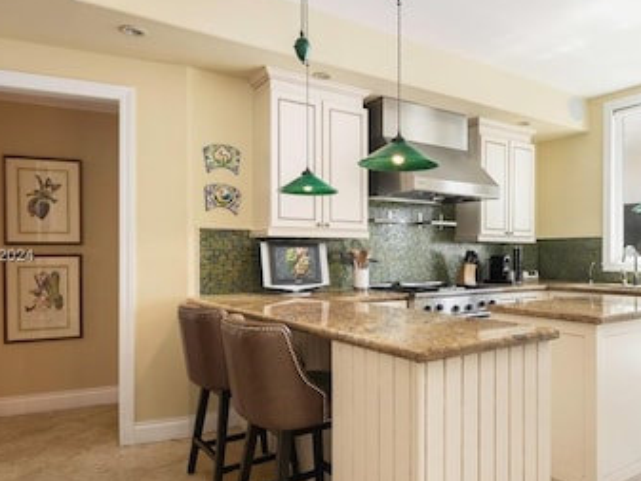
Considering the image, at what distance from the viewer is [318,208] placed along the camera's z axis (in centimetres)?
368

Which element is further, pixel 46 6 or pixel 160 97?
pixel 160 97

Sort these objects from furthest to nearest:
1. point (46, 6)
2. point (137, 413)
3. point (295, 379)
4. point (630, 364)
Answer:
point (137, 413) > point (46, 6) > point (630, 364) > point (295, 379)

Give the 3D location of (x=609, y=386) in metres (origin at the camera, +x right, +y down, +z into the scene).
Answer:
(1.37, 0.70, 2.14)

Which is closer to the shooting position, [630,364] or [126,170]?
[630,364]

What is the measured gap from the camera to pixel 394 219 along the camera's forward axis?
14.6 feet

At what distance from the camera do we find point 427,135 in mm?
4166

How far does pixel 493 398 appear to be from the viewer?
1.54m

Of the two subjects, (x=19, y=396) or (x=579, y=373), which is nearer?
(x=579, y=373)

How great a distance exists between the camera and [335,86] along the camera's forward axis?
12.3 ft

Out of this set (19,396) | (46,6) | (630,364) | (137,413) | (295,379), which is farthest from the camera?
(19,396)

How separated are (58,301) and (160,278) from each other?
4.38 ft

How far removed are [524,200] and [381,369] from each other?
386cm

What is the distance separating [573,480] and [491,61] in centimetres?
326

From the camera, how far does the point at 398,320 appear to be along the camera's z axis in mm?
2023

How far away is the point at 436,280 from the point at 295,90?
7.22 feet

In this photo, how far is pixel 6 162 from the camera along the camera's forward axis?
13.9 feet

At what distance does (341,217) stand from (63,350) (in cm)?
250

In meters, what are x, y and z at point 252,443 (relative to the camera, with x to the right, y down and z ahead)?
(-0.27, 0.87, 2.17)

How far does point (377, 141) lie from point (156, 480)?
8.96 feet

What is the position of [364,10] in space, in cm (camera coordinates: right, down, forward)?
(32, -151, 334)

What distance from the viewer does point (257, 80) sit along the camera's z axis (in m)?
3.66

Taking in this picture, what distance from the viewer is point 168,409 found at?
350 centimetres
